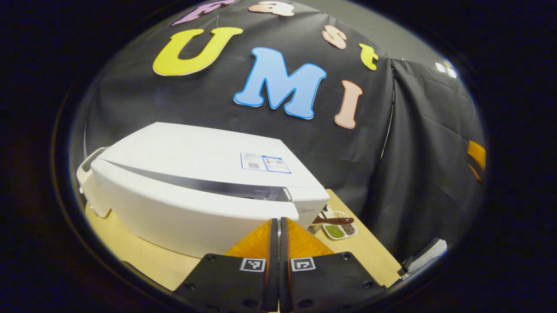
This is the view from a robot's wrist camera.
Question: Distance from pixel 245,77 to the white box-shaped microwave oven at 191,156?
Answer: approx 16.3 in

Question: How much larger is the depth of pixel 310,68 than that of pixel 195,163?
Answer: by 11.7 in

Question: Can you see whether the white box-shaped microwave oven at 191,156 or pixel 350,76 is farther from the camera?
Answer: My answer is pixel 350,76.

